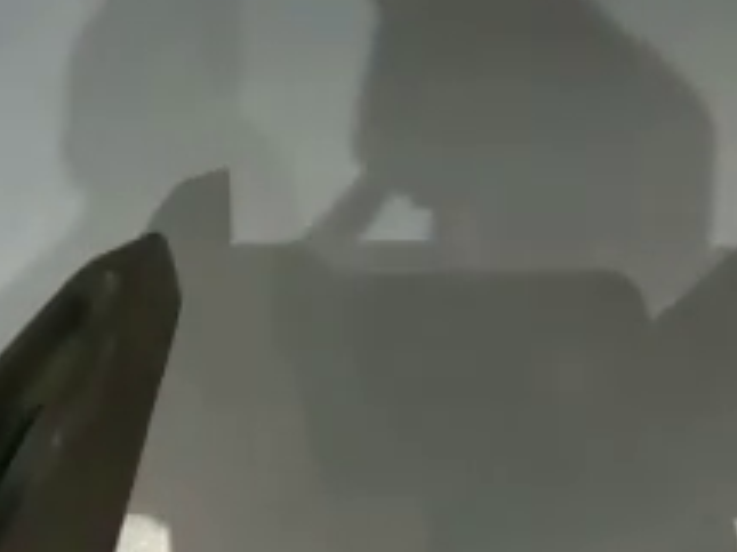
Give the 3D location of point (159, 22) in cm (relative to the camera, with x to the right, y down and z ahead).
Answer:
(-2.7, -3.3, 15.4)

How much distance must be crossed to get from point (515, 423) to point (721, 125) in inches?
1.94

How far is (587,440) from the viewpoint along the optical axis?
146 millimetres

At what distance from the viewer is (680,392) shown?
0.479 ft

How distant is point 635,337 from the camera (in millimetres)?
147

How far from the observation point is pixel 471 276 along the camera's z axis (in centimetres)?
14.9

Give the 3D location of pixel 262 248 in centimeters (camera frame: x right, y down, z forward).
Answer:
(-1.3, -0.3, 15.1)

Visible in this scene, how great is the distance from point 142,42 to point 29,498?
0.256 feet

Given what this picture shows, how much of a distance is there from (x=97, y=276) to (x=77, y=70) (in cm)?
4.7

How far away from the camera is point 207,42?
15.4cm

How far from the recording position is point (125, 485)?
0.385 ft

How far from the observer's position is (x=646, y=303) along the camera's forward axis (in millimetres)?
147

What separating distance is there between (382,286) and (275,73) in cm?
3.2

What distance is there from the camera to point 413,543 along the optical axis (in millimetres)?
147

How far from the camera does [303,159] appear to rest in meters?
0.152

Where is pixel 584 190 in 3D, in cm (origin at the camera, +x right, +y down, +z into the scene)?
(3.0, -1.2, 14.9)

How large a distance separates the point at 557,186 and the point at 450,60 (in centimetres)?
2.2
